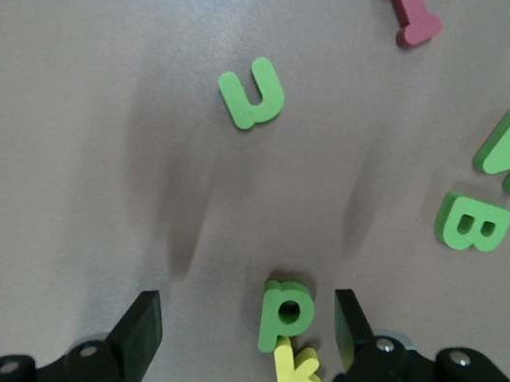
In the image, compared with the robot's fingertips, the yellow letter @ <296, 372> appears lower.
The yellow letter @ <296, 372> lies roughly 4.7 centimetres from the fingertips.
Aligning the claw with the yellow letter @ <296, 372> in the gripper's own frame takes 2.2 centimetres right and 4.1 centimetres down.
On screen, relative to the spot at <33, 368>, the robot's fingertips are higher.
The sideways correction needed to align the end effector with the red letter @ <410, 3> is 6.6 centimetres right.
